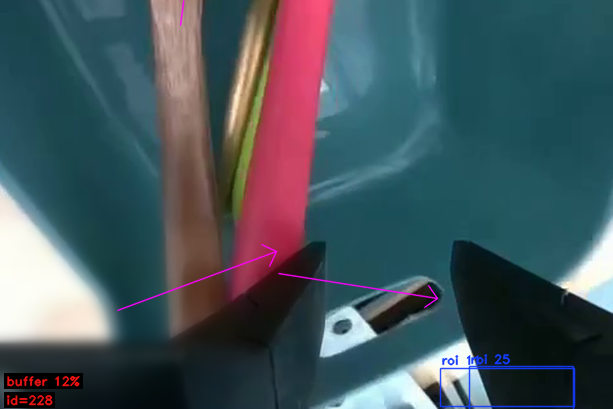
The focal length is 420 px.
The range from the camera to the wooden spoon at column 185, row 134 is 9.6 cm.
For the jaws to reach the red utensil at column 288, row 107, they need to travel 2.3 cm left, 4.0 cm up and 0.5 cm back.
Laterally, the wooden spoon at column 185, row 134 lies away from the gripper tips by 4.8 cm left.
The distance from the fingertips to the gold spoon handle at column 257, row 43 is 6.5 cm.
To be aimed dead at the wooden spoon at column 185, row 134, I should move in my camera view up.
